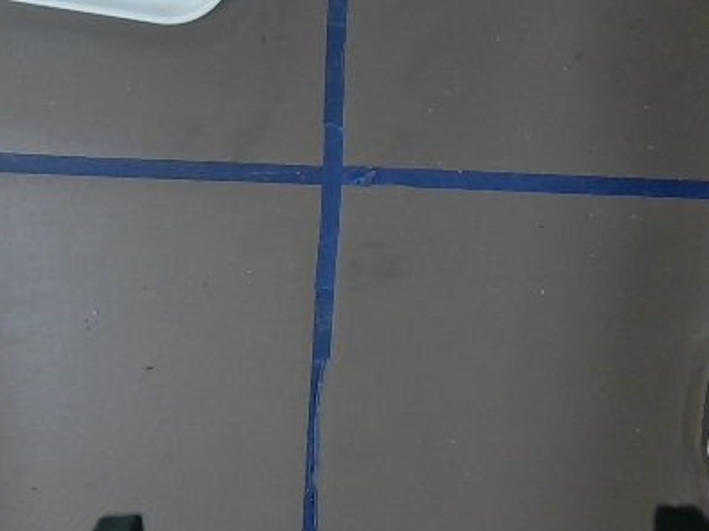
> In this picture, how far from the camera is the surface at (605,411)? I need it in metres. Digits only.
0.477
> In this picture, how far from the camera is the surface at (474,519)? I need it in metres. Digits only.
0.489
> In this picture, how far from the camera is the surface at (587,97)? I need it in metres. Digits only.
0.432
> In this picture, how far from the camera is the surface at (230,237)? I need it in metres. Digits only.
0.437
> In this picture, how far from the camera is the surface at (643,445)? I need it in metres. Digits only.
0.484
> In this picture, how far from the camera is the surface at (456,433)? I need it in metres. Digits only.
0.474
